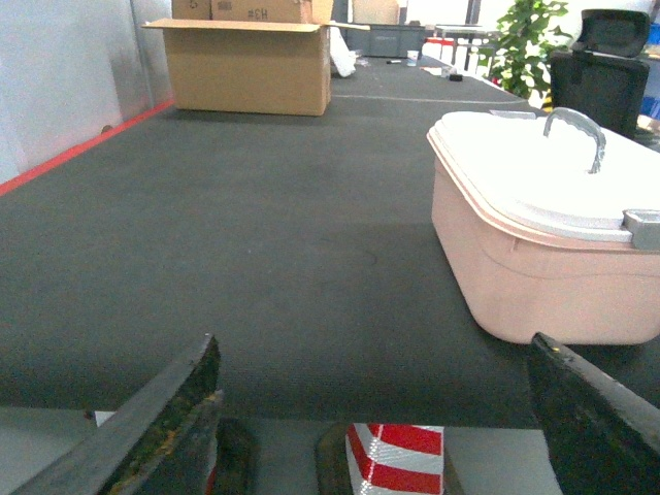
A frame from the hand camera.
- Guess how far pixel (436,141) is from the lens. Use centimetres. Answer in JSON.
- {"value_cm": 52.0}
- What is the direct line distance between pixel (273,300) and pixel (409,378)? Use centimetres. Answer in JSON.
- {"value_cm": 17.7}
- What depth does the camera see pixel (90,124) at? Use centimetres. Answer in JSON.
- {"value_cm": 101.2}
